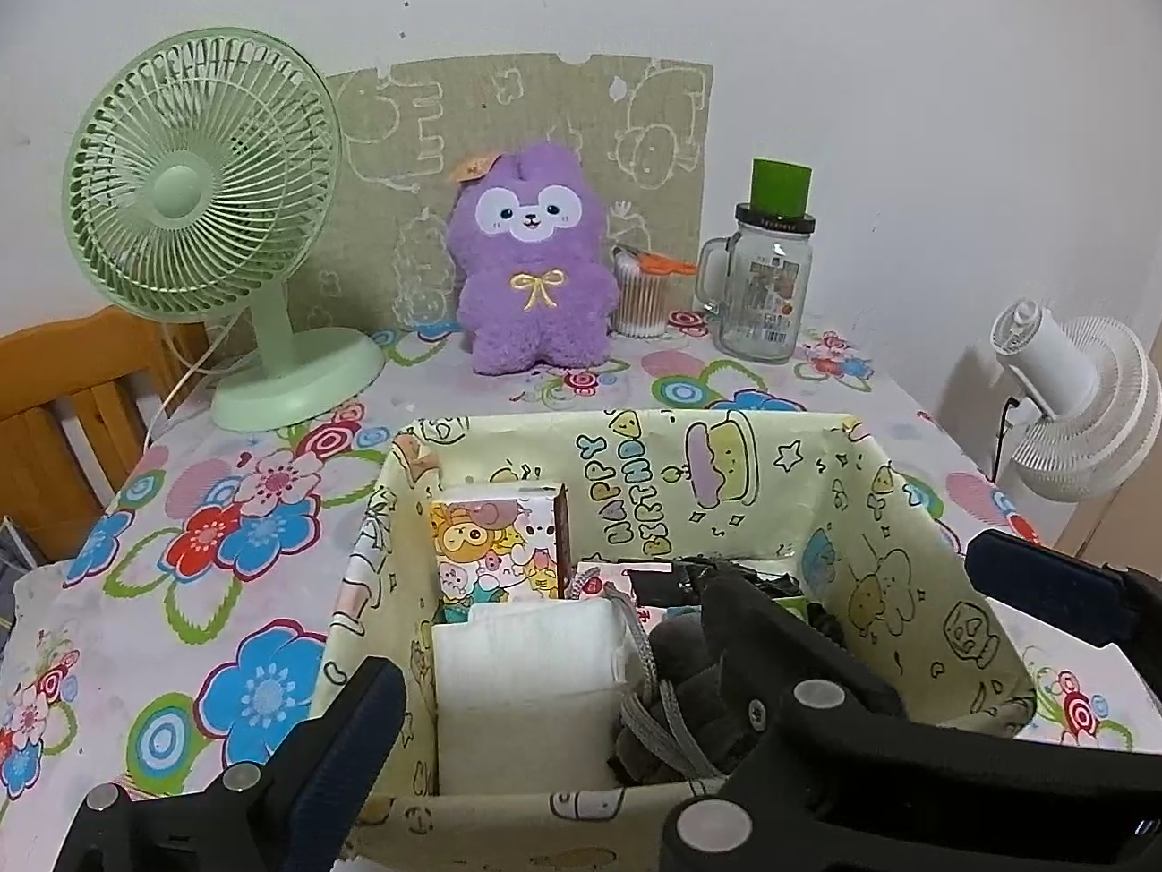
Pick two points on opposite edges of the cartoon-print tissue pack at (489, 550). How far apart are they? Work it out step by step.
Actual size ≈ 5.0 cm
Endpoints: (437, 558), (567, 540)
Size in the image = √((567 - 437)² + (558 - 540)²) = 131 px
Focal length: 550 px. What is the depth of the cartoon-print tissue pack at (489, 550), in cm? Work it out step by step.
Distance from the camera = focal length × actual size / size in the image = 550 × 5.0 / 131 = 21.0 cm
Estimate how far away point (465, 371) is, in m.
0.455
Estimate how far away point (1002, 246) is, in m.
0.569
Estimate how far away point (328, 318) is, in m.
0.515
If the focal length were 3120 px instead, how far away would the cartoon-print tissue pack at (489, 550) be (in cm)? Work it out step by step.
Distance from the camera = focal length × actual size / size in the image = 3120 × 5.0 / 131 = 119.1 cm
